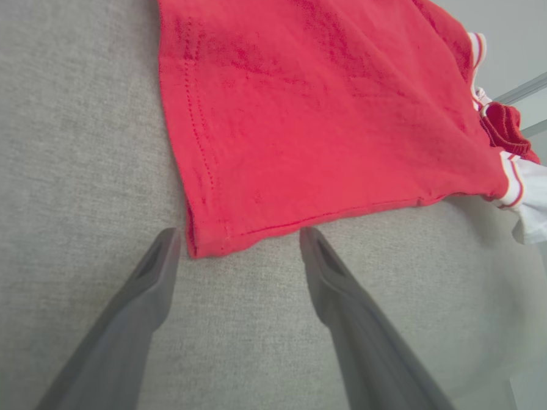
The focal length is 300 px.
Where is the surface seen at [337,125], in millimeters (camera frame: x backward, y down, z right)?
(-187, -48, 38)

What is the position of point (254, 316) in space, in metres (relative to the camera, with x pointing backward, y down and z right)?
(-0.137, 0.050, -0.009)

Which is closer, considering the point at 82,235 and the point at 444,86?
the point at 82,235

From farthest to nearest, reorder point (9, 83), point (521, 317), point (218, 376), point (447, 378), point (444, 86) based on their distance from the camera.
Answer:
point (521, 317) → point (444, 86) → point (447, 378) → point (218, 376) → point (9, 83)

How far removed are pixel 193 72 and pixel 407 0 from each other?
22.3cm

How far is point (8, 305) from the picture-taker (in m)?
0.084

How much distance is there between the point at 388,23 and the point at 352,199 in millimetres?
148

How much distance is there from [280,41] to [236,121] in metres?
0.052

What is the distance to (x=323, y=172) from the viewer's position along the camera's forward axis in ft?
0.569

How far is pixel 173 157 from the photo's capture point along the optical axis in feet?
0.423

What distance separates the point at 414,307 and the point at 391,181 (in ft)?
0.285

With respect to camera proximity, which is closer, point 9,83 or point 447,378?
point 9,83

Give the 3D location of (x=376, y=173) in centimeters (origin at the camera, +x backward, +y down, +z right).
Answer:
(-20.3, -2.0, 6.6)

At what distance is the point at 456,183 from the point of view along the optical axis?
25.0cm

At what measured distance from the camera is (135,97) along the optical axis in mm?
124

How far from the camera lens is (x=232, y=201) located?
0.133 m

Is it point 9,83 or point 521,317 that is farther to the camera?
point 521,317

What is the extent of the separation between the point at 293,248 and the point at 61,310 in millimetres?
103

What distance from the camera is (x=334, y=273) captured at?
0.085 m

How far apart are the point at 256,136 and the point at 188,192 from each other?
0.047m

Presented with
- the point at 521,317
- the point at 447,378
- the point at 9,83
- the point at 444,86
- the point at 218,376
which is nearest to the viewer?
the point at 9,83

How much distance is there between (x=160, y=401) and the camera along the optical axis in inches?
4.34

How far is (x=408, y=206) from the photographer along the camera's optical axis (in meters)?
0.231
